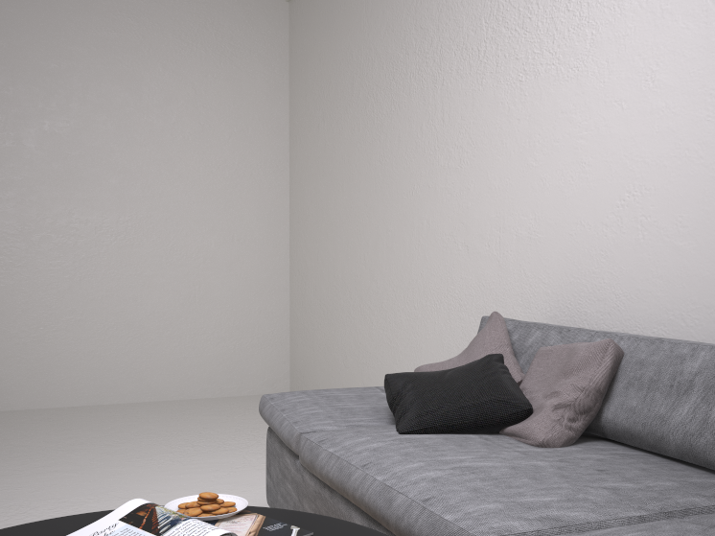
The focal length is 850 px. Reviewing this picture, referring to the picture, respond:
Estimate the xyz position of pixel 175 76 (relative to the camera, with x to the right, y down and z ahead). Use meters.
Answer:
(-1.28, -1.35, 6.10)

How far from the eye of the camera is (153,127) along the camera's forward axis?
604cm

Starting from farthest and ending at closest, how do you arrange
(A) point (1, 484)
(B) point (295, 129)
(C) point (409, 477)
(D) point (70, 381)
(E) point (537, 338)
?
(B) point (295, 129)
(D) point (70, 381)
(A) point (1, 484)
(E) point (537, 338)
(C) point (409, 477)

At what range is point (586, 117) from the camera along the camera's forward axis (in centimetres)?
314

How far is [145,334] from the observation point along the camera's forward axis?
19.7 feet

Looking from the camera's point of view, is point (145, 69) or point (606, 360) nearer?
point (606, 360)

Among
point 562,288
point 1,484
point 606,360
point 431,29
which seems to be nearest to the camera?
point 606,360

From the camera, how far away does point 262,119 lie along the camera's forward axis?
6.34 metres

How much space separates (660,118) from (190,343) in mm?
4144

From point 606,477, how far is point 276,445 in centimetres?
121

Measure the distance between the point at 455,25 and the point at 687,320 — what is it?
2013 mm

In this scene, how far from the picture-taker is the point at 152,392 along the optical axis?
19.8 feet

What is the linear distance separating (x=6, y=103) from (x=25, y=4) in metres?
0.66

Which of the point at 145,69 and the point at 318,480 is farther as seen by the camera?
the point at 145,69

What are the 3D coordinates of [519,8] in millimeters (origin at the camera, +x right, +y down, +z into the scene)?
(676, -1080, 3553)

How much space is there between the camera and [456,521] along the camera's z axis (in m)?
1.72

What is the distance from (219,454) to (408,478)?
2.47 m

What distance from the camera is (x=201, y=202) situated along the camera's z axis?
617cm

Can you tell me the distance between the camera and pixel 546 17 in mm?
3377

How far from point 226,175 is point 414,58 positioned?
7.23 feet

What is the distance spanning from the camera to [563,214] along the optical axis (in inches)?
129

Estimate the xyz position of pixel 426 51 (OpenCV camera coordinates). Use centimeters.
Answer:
(35, -110, 433)

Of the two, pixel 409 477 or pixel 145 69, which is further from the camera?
pixel 145 69
